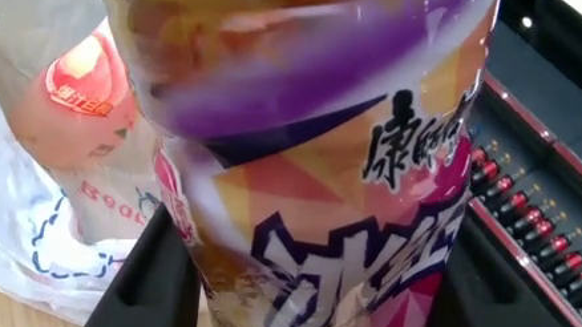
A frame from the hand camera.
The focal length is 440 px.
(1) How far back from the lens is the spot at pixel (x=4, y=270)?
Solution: 0.168 m.
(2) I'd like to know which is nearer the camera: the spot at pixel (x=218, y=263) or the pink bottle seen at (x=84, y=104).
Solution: The spot at pixel (x=218, y=263).
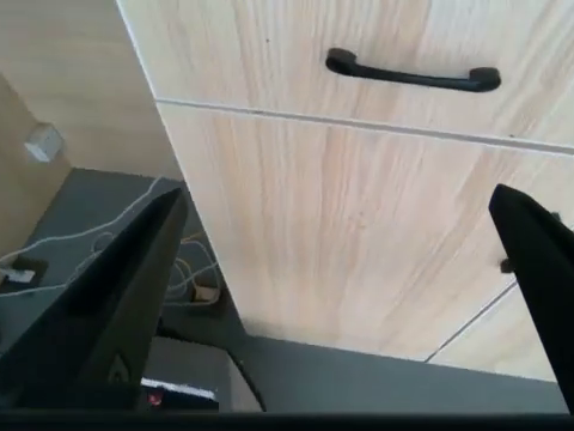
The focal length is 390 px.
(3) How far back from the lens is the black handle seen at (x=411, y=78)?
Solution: 0.286 m.
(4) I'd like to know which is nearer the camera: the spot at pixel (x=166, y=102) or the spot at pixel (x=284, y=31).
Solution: The spot at pixel (x=284, y=31).
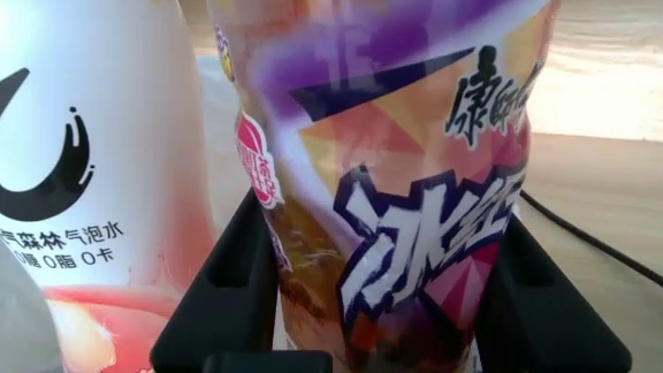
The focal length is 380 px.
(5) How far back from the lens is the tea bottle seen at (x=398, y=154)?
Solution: 0.063 m.
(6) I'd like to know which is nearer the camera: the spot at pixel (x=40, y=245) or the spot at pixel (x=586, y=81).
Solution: The spot at pixel (x=40, y=245).
